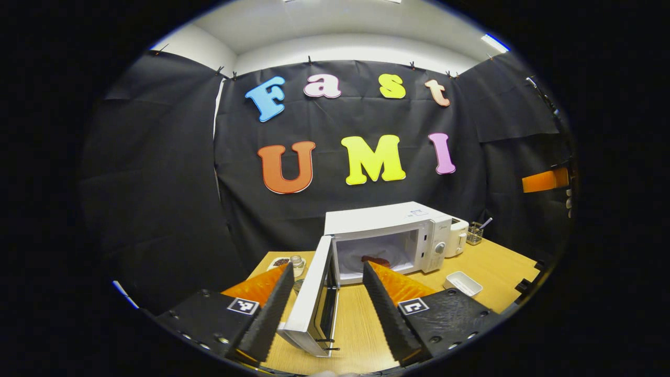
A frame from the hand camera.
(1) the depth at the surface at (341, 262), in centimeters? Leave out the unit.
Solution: 59
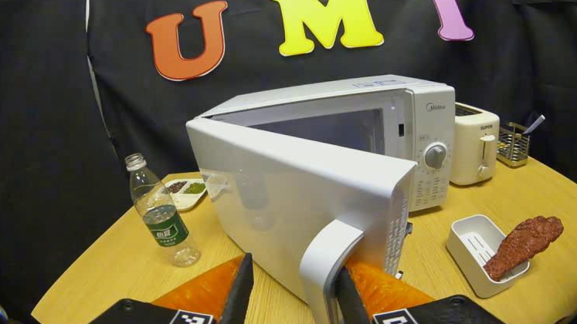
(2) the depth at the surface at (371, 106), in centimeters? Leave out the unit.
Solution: 34
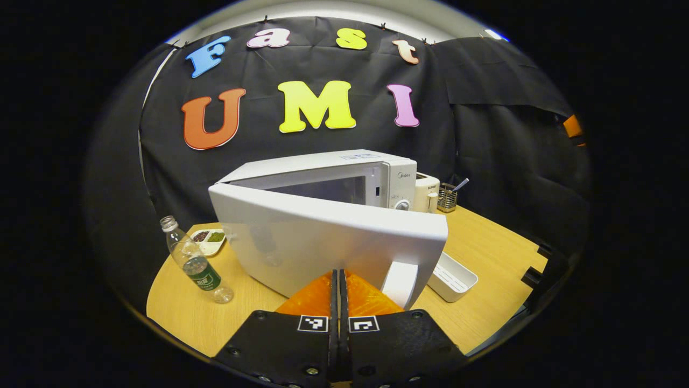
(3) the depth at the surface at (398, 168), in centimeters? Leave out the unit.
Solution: 33
